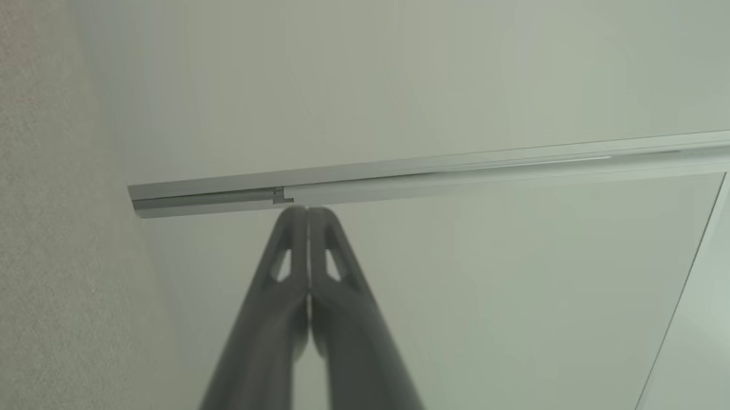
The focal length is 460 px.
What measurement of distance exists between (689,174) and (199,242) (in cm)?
84.1

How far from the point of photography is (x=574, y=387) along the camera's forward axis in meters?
1.10

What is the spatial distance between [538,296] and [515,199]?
0.24m

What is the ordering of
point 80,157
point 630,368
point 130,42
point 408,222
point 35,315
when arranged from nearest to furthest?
point 35,315
point 80,157
point 130,42
point 408,222
point 630,368

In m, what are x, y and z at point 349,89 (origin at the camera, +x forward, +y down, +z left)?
(0.660, -0.165, 0.023)

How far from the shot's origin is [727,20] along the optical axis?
2.282 feet

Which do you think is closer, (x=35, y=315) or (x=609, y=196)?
(x=35, y=315)

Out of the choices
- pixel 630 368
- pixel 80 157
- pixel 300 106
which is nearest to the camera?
pixel 80 157

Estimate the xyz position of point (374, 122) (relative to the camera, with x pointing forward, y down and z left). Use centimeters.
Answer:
(69.6, -12.3, -1.4)

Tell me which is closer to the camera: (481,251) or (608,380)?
(481,251)

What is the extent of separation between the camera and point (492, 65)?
67.7 centimetres

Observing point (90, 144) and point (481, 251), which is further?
point (481, 251)

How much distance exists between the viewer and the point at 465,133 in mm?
729

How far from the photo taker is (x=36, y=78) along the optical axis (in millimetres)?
254

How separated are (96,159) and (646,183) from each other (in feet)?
2.78

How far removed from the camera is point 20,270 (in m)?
0.22

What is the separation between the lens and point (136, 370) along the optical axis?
35.7 centimetres

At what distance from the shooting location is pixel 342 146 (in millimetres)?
707

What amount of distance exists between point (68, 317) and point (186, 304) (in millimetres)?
576

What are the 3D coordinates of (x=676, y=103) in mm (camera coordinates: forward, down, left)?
(758, -158, -480)

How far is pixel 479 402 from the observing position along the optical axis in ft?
3.52

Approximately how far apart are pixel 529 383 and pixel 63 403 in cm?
100.9

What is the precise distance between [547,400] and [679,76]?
73.8 centimetres
